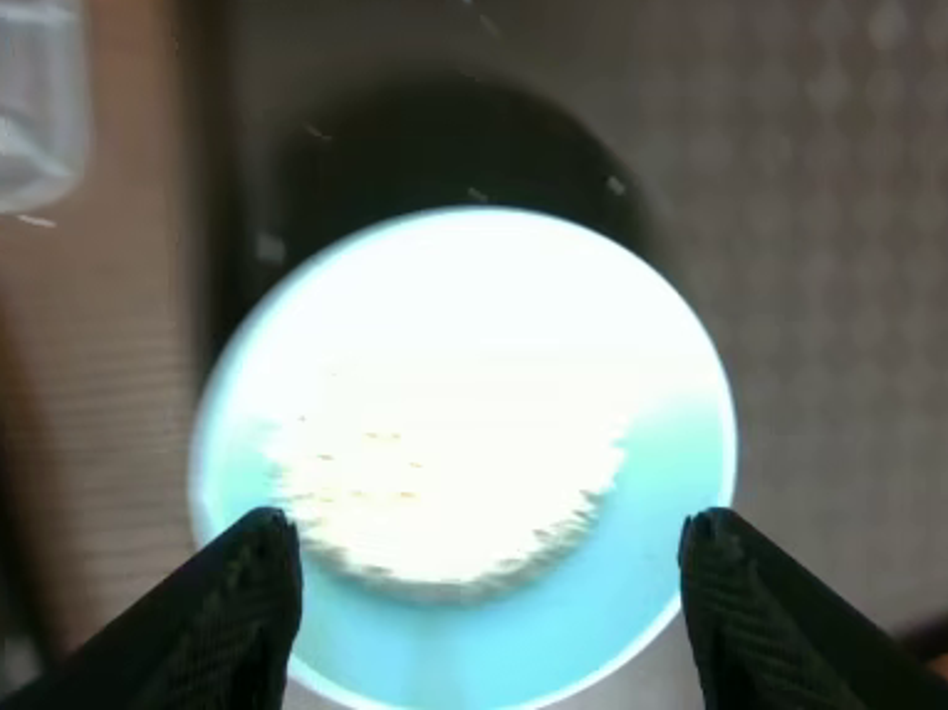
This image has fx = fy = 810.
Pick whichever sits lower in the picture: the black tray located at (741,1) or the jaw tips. the jaw tips
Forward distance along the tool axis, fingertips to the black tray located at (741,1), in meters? 0.16 m
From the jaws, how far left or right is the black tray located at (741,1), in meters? 0.07 m right
